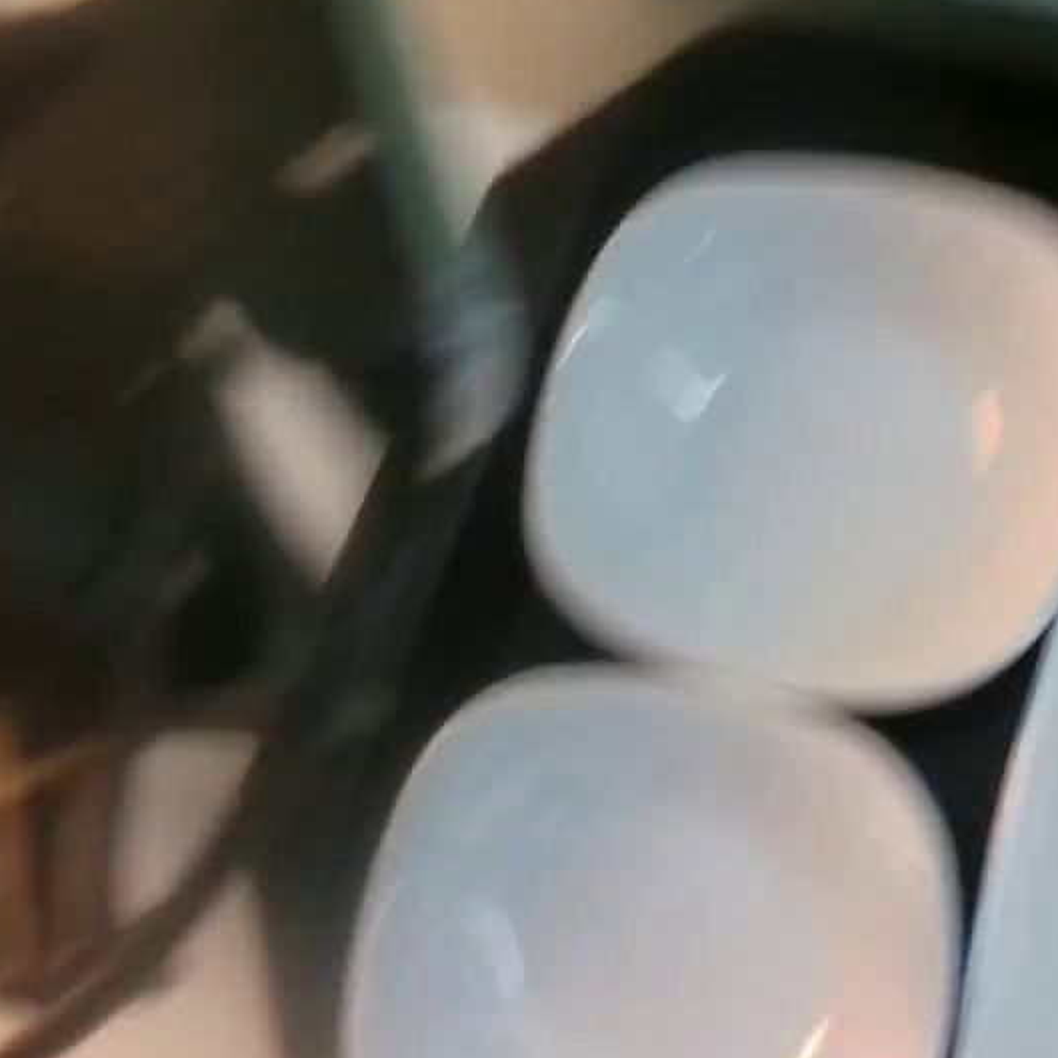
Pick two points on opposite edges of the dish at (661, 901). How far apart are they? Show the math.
Real size ≈ 13.6 cm
Edges: (360, 920), (946, 1041)
Size in pixels = √((946 - 360)² + (1041 - 920)²) = 598 px
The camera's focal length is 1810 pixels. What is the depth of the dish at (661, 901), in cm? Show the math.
Depth = focal length × real size / size in pixels = 1810 × 13.6 / 598 = 41.2 cm
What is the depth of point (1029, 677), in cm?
40.7
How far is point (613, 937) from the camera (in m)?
0.418
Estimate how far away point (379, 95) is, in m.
0.245
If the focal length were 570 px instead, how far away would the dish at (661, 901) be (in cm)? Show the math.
Depth = focal length × real size / size in pixels = 570 × 13.6 / 598 = 13.0 cm
